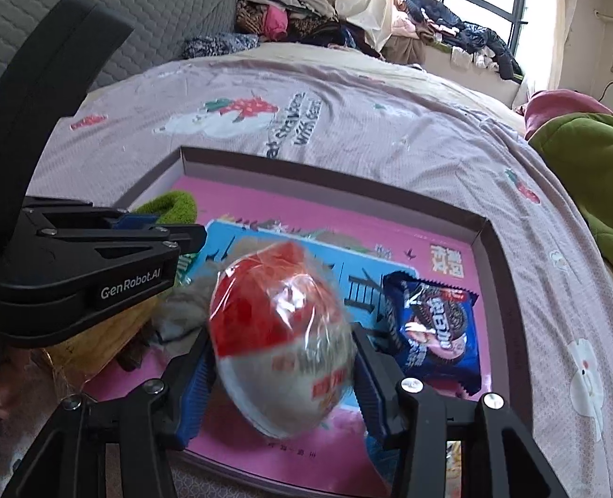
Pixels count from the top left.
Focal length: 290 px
closest between the spot at pixel (486, 253) and the spot at pixel (337, 443) ... the spot at pixel (337, 443)
lens-to-spot at pixel (443, 445) distance ... 52mm
depth separation the spot at pixel (376, 395) to the spot at pixel (252, 265) ... 27mm
distance the spot at pixel (252, 265) to the spot at pixel (486, 253) ... 212mm
distance camera to the spot at pixel (92, 105) ... 404mm
range to the spot at pixel (423, 389) ... 74mm
point-to-point distance the spot at pixel (423, 389)–the spot at pixel (337, 443) ... 76mm
